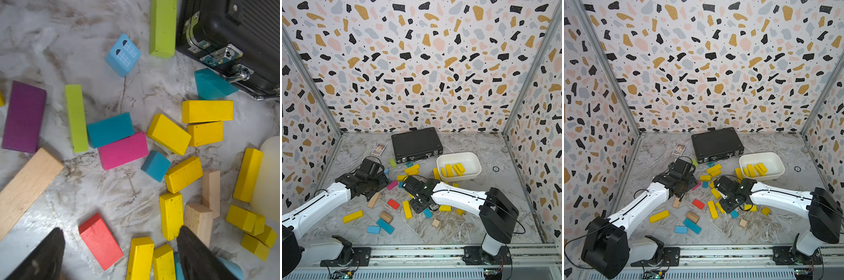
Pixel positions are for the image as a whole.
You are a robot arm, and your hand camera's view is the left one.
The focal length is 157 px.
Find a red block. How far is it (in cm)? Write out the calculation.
Pixel: (100, 239)
Endpoints: (87, 220), (114, 263)
Size in pixels = √((114 − 87)² + (263 − 220)²) = 51 px
Actual size ≈ 6.2 cm
Distance from the camera = focal length × actual size / size in pixels = 157 × 6.2 / 51 = 19.1 cm
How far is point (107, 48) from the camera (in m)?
0.184
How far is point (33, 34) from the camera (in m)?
0.156
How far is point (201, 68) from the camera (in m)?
0.237
